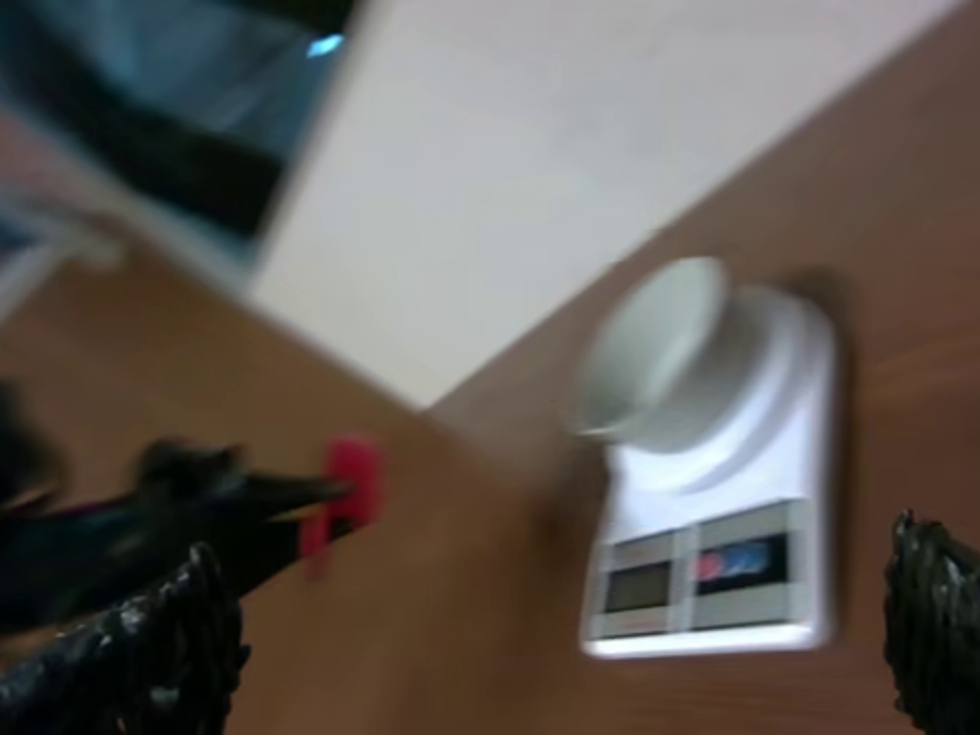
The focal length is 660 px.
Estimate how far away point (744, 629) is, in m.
0.292
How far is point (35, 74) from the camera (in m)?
0.927
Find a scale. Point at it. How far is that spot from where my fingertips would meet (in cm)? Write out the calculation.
Where the fingertips would meet: at (541, 607), depth: about 9.5 cm
Scale: at (709, 560), depth: about 32.8 cm
Forward = object depth - fingertip depth = 32.8 - 9.5 = 23.3 cm
Right of the fingertips: about 8.3 cm
Down from the fingertips: about 6.3 cm
Total distance = sqrt(forward^2 + right^2 + down^2) = sqrt(23.3^2 + 8.3^2 + 6.3^2) = 25.5 cm
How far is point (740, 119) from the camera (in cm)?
59.3
